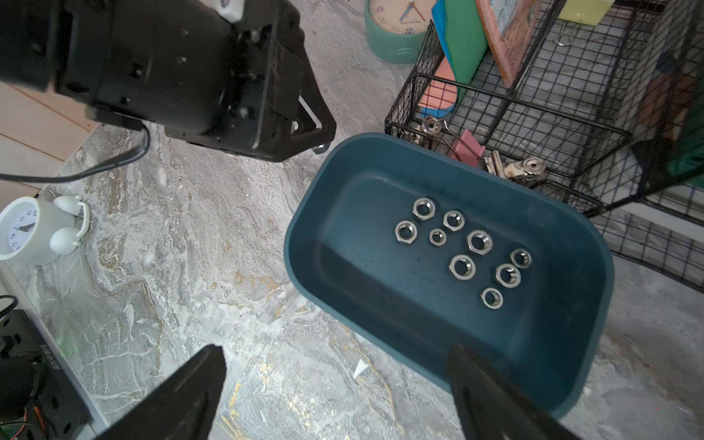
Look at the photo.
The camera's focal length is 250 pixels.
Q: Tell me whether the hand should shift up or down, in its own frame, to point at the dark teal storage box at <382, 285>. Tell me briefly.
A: You'd move down.
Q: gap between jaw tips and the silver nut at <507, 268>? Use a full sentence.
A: From the end effector fingertips to the silver nut at <507, 268> it is 0.226 meters.
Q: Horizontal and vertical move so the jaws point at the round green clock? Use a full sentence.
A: Aligning the claw with the round green clock in the gripper frame takes 0.075 meters to the right and 0.160 meters up.
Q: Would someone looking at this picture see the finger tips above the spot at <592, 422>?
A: Yes.
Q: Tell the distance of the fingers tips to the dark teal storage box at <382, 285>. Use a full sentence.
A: Distance from the claw tips to the dark teal storage box is estimated at 0.180 meters.
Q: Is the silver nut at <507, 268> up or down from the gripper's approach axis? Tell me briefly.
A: The gripper should go down.
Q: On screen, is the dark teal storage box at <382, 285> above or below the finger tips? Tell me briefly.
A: In the 2D image, the dark teal storage box at <382, 285> is above the finger tips.
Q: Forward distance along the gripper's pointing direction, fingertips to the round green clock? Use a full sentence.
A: The remaining forward travel before the fingers are even with the round green clock is 0.342 meters.
